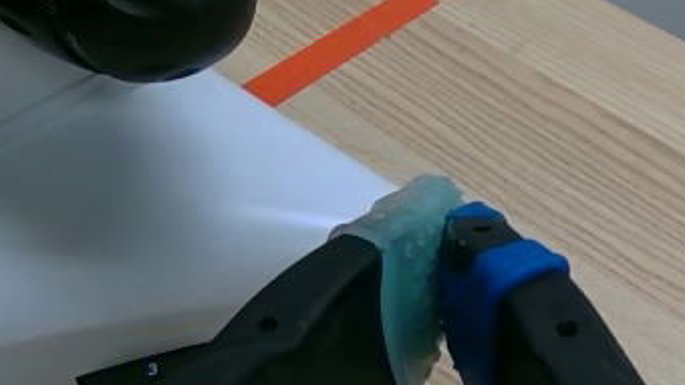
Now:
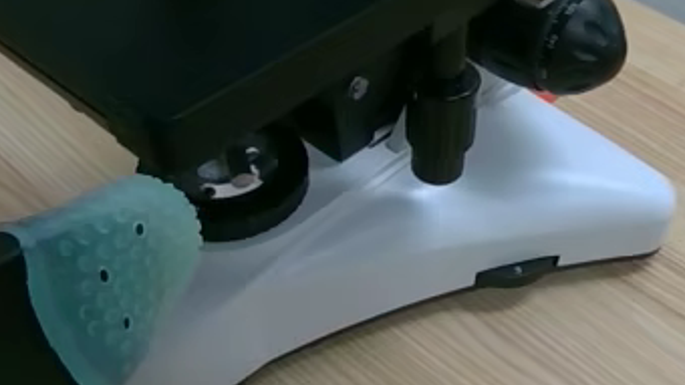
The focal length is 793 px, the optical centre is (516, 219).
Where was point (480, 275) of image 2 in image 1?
[83, 380]
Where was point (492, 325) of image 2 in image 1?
out of view
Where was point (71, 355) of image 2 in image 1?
on the gripper
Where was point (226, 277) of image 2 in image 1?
out of view
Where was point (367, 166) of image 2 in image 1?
out of view
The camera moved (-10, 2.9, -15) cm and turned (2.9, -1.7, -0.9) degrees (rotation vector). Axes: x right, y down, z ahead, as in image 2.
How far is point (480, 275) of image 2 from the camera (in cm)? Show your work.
In image 1: (83, 380)
Lens distortion: small
With the camera's turn undone = (83, 380) rotated by (-2.9, 1.7, 0.9) degrees = (106, 413)
Shift in x = 106 - 480 = -374 px
Pixels from centre = 106 - 516 = -410 px
Depth = (focal length * move right - pixels from centre * move ahead) / shift = (793 * (-10) - (-410) * (-15)) / (-374) = (-7930 - 6150) / (-374) = -14080 / (-374) = 37.6 cm
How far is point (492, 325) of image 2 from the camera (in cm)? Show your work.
In image 1: out of view, so can't triangulate
Estimated depth: about 37.8 cm
